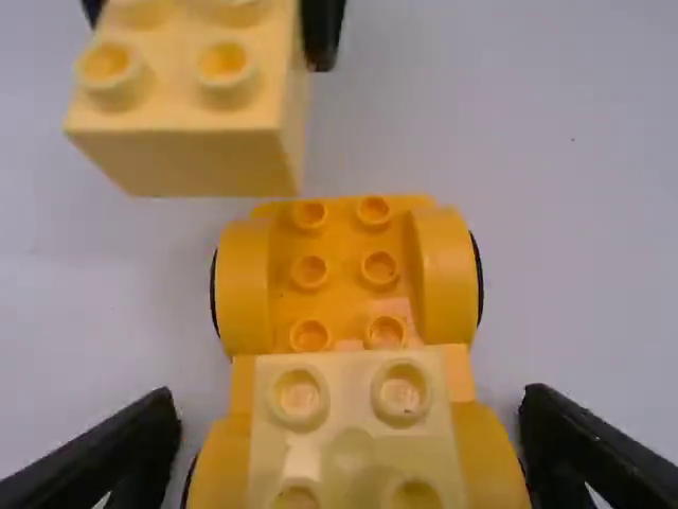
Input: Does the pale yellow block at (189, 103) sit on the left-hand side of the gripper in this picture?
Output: Yep.
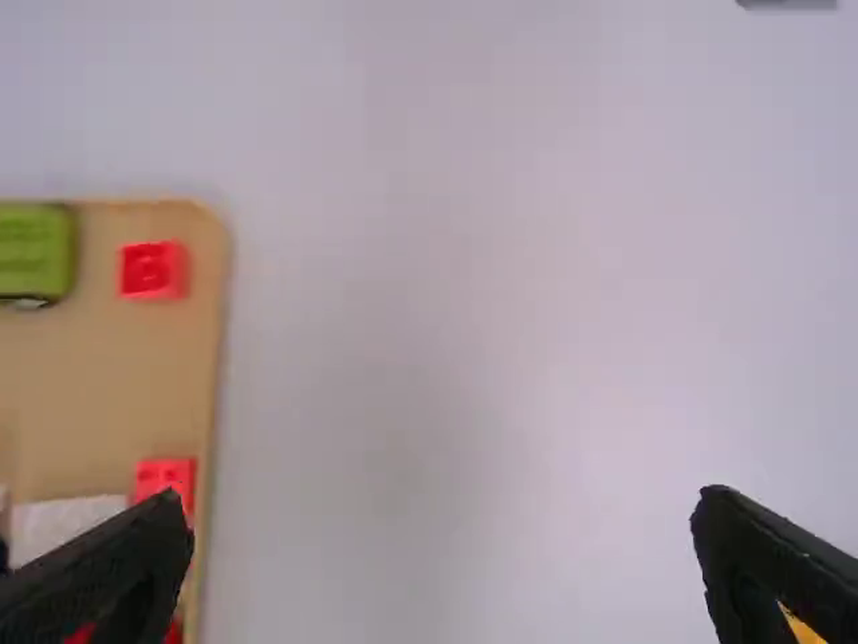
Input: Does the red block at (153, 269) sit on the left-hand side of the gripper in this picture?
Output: Yep.
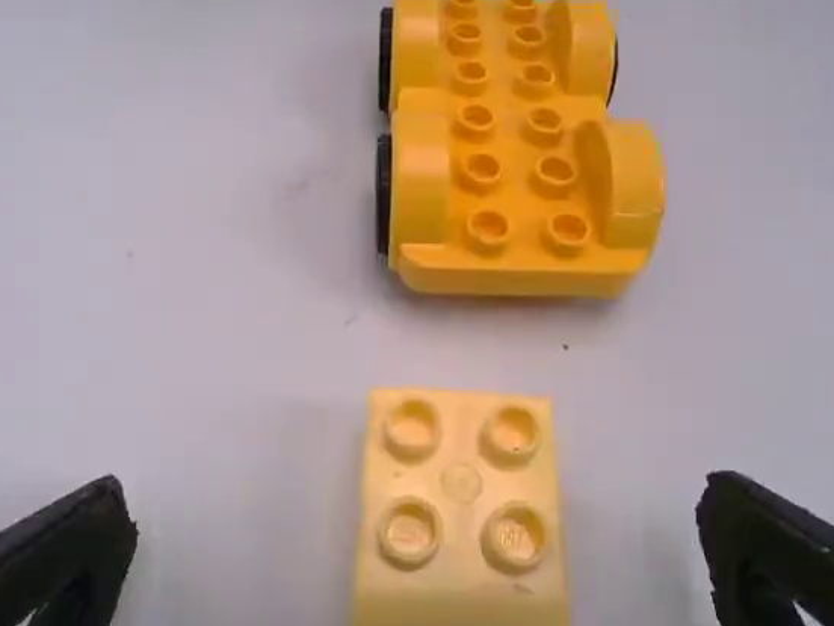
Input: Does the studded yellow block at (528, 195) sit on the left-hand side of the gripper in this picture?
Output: Nope.
